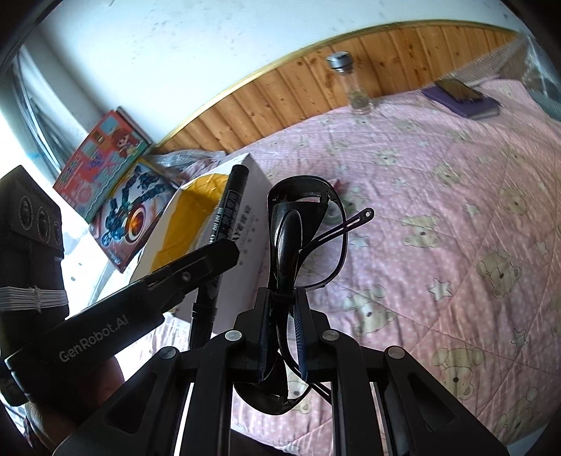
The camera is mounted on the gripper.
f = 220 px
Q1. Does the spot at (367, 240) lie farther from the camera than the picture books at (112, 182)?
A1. No

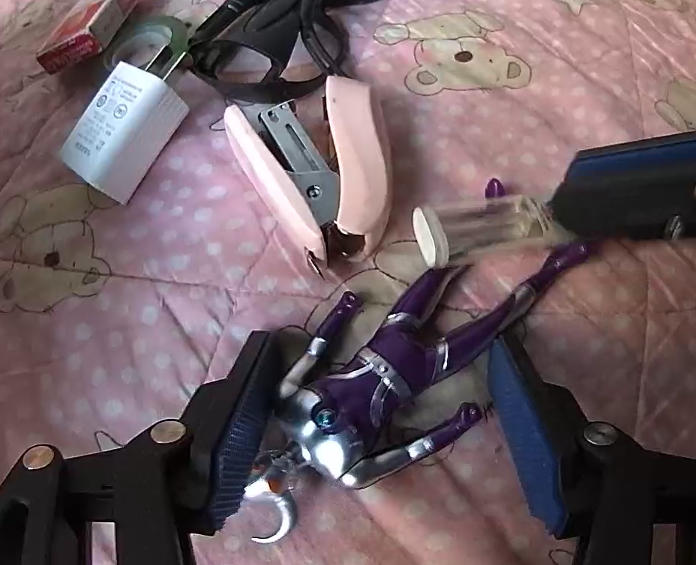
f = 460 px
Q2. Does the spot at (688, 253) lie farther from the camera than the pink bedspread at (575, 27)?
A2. No

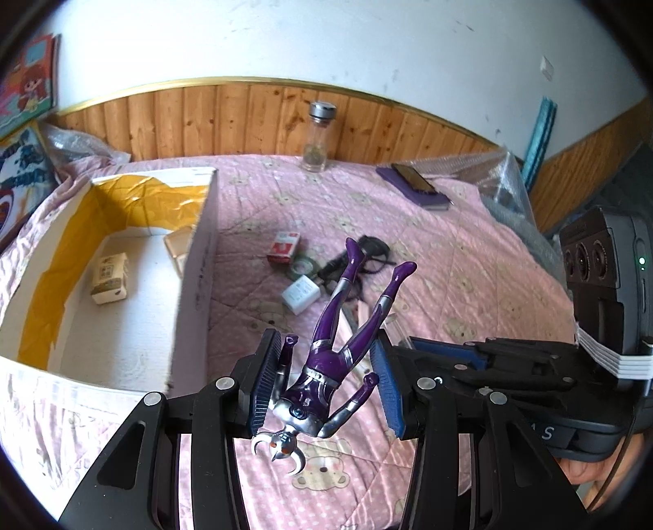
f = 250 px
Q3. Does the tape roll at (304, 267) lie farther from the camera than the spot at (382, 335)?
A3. Yes

